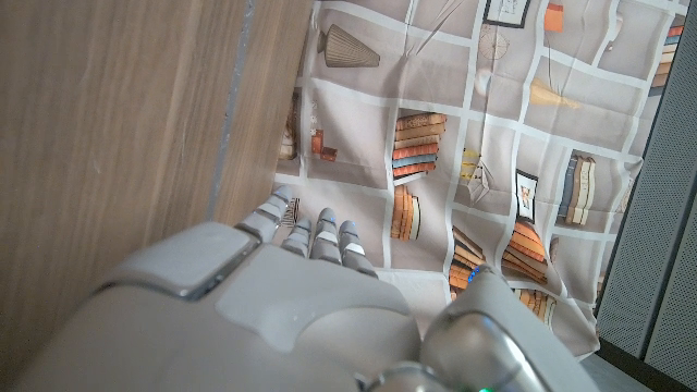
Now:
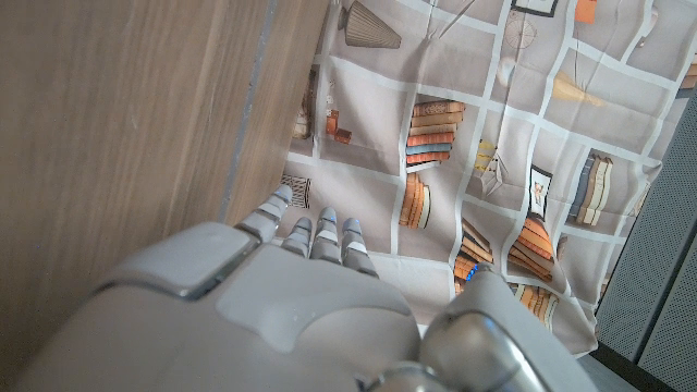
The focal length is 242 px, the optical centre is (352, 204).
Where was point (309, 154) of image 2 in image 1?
[297, 173]
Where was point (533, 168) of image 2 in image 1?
[518, 172]
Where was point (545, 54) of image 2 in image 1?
[519, 63]
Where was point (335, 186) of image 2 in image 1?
[324, 204]
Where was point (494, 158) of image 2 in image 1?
[479, 165]
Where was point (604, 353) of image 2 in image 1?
[610, 351]
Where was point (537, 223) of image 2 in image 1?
[527, 227]
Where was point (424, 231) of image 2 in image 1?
[416, 242]
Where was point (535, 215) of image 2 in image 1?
[524, 218]
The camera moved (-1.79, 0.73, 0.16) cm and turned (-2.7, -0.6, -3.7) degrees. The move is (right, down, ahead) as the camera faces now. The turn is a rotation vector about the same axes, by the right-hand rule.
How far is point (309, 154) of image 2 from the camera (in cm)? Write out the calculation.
Match in image 1: (297, 173)
Lens distortion: small
With the camera's turn undone = (297, 173) rotated by (2.7, 0.6, 3.7) degrees = (302, 158)
Parallax in x = 302 - 309 = -7 px, too small to triangulate
Depth by eye: about 52.4 cm
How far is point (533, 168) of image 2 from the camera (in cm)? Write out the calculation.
Match in image 1: (518, 172)
Lens distortion: small
With the camera's turn undone = (518, 172) rotated by (2.7, 0.6, 3.7) degrees = (525, 171)
Parallax in x = 525 - 533 = -8 px, too small to triangulate
Depth by eye: about 54.9 cm
